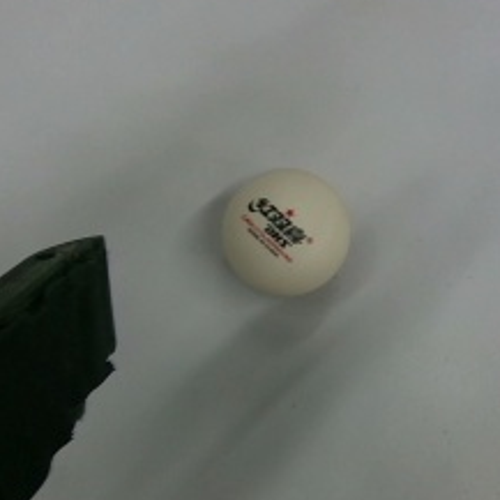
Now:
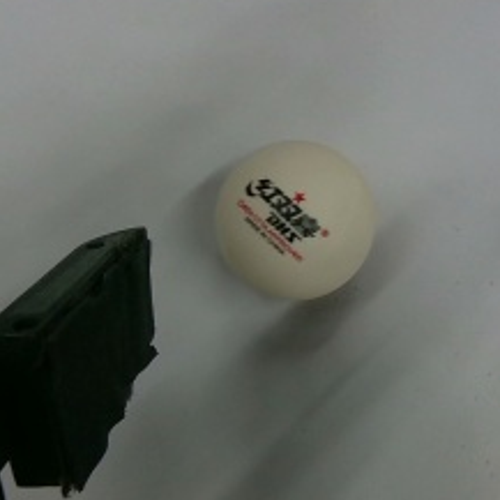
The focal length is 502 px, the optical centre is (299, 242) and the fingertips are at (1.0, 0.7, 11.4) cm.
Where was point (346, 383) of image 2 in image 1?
[324, 371]
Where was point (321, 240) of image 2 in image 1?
[307, 246]
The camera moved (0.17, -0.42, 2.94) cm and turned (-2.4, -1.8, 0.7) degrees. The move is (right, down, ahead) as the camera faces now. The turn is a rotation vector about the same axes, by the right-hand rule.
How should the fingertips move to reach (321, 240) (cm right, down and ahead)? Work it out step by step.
Same point in image 1: (307, 246)
Lens distortion: small
Without the rotation = (307, 246) rotated by (2.4, 1.8, -0.7) degrees = (323, 225)
Disparity in y = 225 - 240 = -15 px
Pixels from centre = 225 - 242 = -17 px
Depth = (focal length × move down - pixels from centre × move ahead) / disparity = (502 × (-0.42) - (-17) × 2.94) / (-15) = (-210.84 - (-49.98)) / (-15) = -160.86 / (-15) = 10.7 cm
Right of the camera = (x - centre x) × depth / focal length = (321 - 299) × 10.7 / 502 = 0.5 cm
Down from the camera = (y - centre y) × depth / focal length = (240 - 242) × 10.7 / 502 = 0.0 cm
Offset = (right, down, depth) - fingertips = (0.5, 0.0, 10.7) - (1.0, 0.7, 11.4) = (-0.5, -0.7, -0.7) cm
Is that point where the fingertips would close? yes
